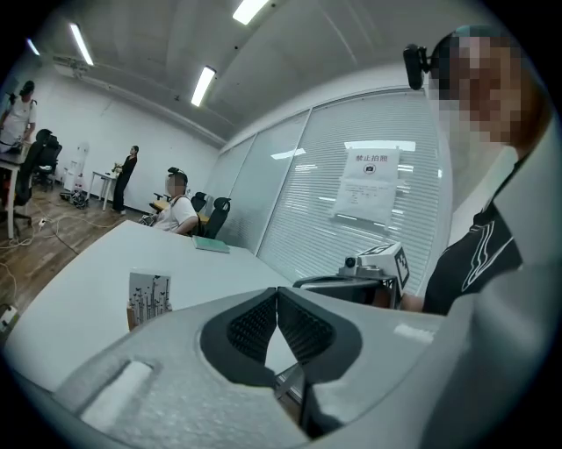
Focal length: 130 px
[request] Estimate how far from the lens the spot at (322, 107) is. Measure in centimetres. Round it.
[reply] 109 centimetres
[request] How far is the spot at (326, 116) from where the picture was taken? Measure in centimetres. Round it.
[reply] 102 centimetres
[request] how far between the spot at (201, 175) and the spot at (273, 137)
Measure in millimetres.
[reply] 2776 millimetres
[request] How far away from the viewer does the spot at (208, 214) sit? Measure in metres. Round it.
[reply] 2.55 metres
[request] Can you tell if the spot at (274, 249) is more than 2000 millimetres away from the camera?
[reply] no
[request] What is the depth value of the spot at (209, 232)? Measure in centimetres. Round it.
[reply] 128 centimetres
